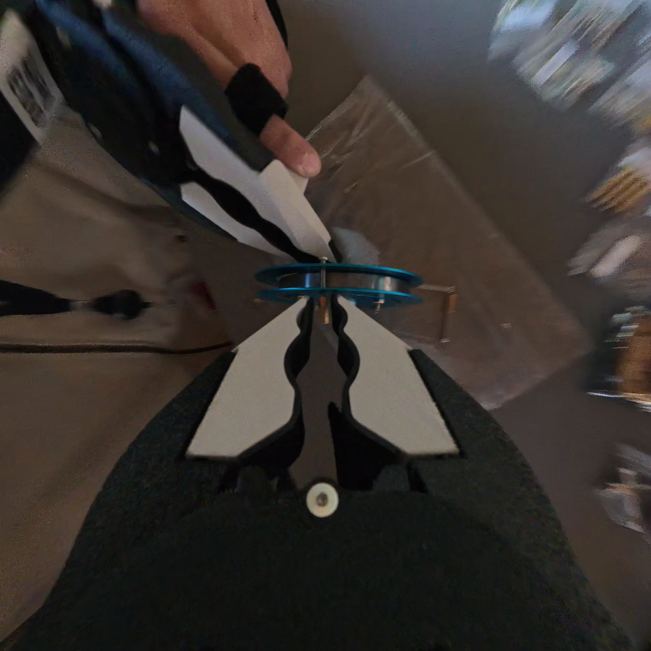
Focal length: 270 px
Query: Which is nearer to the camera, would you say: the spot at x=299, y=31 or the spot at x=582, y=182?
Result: The spot at x=582, y=182
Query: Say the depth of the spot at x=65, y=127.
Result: Approx. 9.6 in
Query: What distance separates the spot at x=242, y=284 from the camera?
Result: Approx. 11.3 in
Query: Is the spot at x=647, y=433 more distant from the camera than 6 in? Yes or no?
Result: Yes
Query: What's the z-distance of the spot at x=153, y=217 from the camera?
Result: Approx. 11.4 in
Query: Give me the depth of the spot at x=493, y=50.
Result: Approx. 9.3 in
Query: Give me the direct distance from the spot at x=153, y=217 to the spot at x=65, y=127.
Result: Approx. 3.6 in
